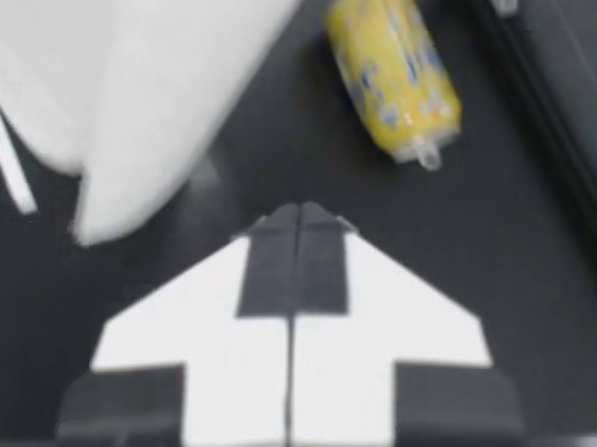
### From this vantage point, how far off is the spot at pixel [452, 261]? Answer in mm.
approx. 498 mm

### Taking 200 mm as the threshold, is the spot at pixel [342, 64] beyond it from the camera? Return a boolean.
true

### Tell me the distance from the viewpoint to the spot at pixel [471, 42]. Answer in mm.
approx. 582 mm

